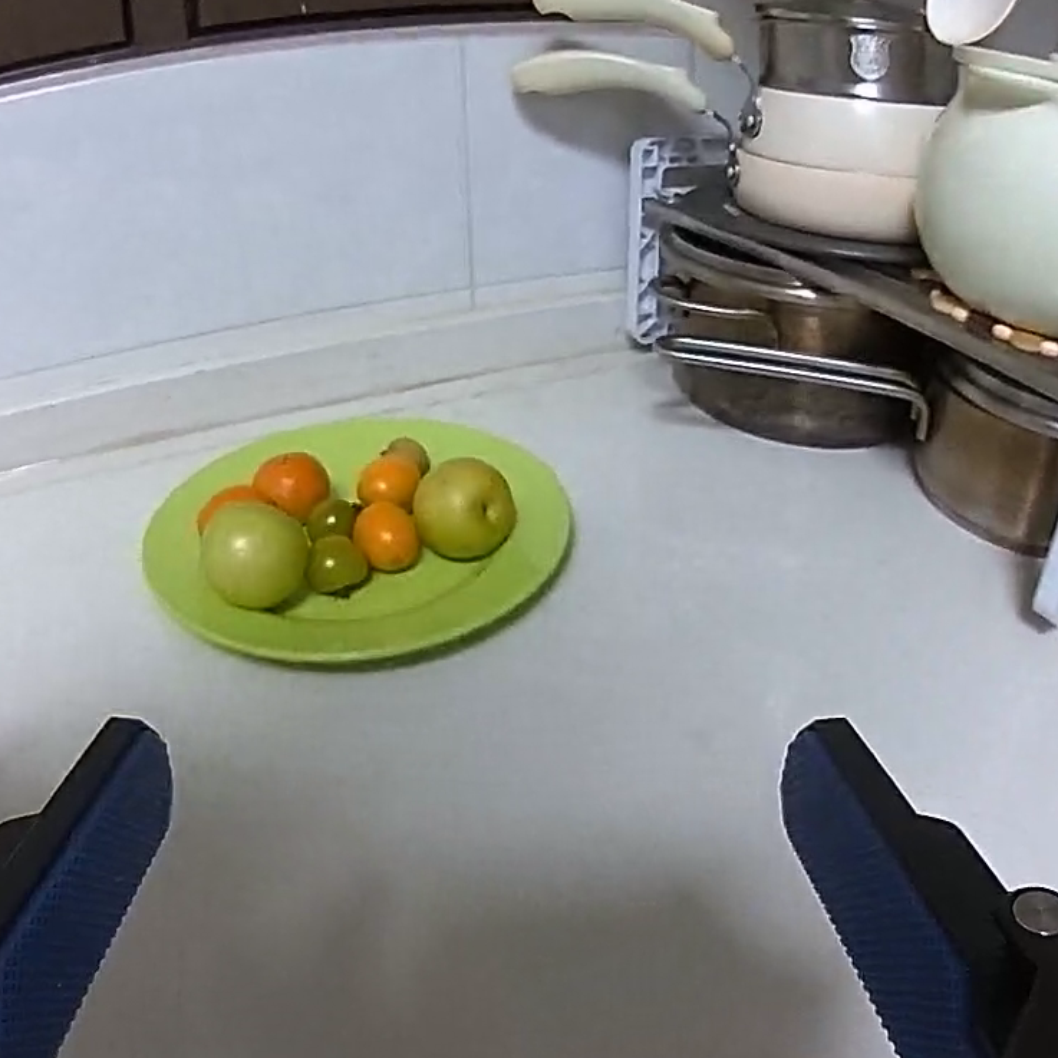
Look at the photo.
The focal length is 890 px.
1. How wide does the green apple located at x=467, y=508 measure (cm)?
4.8cm.
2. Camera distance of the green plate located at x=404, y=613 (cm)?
39.5cm.
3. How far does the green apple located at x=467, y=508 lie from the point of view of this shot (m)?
0.413m.
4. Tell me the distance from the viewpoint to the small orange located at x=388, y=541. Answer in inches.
16.4in.
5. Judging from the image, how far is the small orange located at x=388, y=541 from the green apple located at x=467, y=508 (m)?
0.041m.
